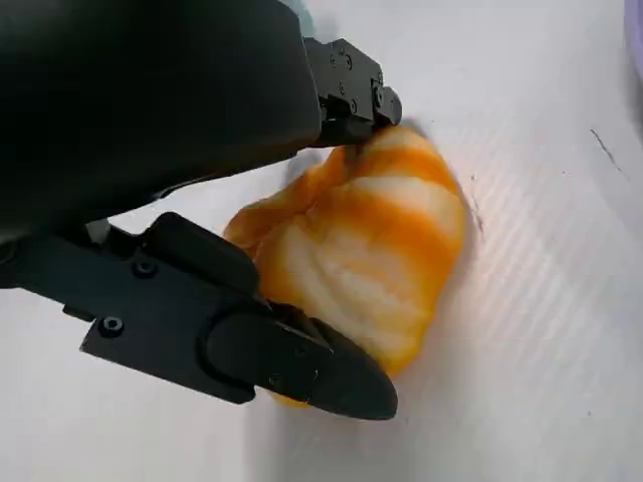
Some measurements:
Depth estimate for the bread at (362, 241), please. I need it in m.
0.123 metres
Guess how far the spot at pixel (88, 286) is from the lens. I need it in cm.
7.5 centimetres
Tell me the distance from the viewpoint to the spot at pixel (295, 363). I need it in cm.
9.4 centimetres
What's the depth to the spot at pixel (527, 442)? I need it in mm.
108 millimetres
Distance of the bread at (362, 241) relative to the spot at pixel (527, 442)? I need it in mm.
73 millimetres
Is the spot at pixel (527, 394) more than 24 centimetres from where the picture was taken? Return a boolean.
false
